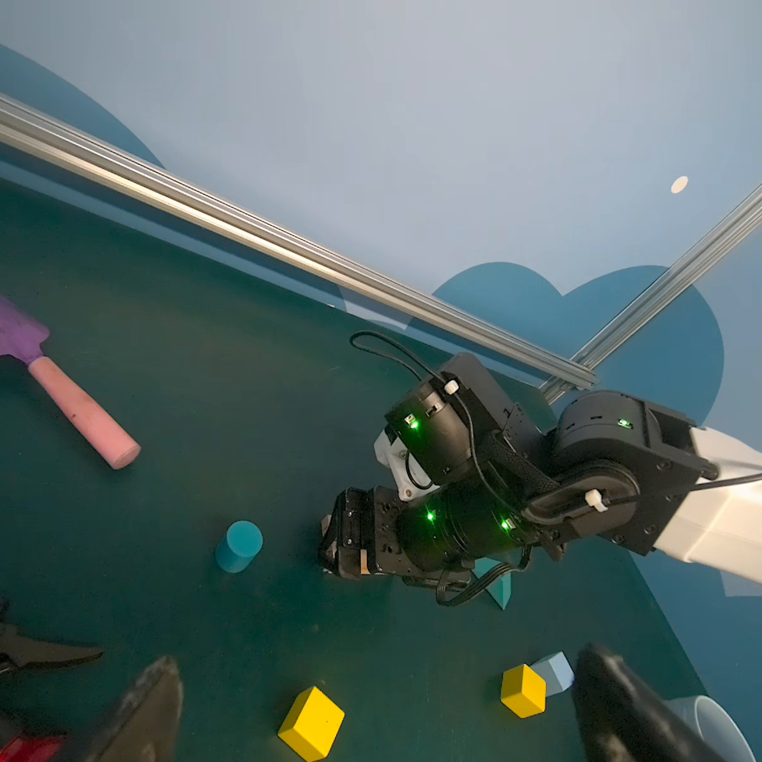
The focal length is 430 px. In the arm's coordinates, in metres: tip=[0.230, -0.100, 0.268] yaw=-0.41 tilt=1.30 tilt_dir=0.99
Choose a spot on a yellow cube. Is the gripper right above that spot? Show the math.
Yellow cube: at (314, 719)
Where the gripper would land: below the picture
Gap right in the picture ≈ 0.096 m
Gap up in the picture ≈ 0.048 m
Picture right, in the arm's axes = (cos(yaw), sin(yaw)) = (cos(-0.41), sin(-0.41)) = (0.917, -0.399)
Picture up, in the arm's axes = (-sin(yaw), cos(yaw)) = (0.399, 0.917)
Move = gap right * picture right + gap up * picture up = 0.096 * (0.917, -0.399) + 0.048 * (0.399, 0.917) = (0.107, 0.006) m
Target = tip + move = (0.230, -0.100) + (0.107, 0.006) = (0.337, -0.094) m
Distance to move = sqrt(0.107^2 + 0.006^2) = 0.107 m
Lined up (within 0.02 m)? 0.107 >= 0.02, so no
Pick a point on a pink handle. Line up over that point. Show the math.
Pink handle: at (93, 421)
Where the gripper would land: below the picture
Gap right in the picture ≈ -0.114 m
Gap up in the picture ≈ 0.211 m
Picture right, in the arm's axes = (cos(yaw), sin(yaw)) = (cos(-0.41), sin(-0.41)) = (0.917, -0.399)
Picture up, in the arm's axes = (-sin(yaw), cos(yaw)) = (0.399, 0.917)
Move = gap right * picture right + gap up * picture up = -0.114 * (0.917, -0.399) + 0.211 * (0.399, 0.917) = (-0.020, 0.239) m
Target = tip + move = (0.230, -0.100) + (-0.020, 0.239) = (0.210, 0.139) m
Distance to move = sqrt((-0.020)^2 + 0.239^2) = 0.240 m
Lined up before the move (within 0.02 m)? 0.240 >= 0.02, so no
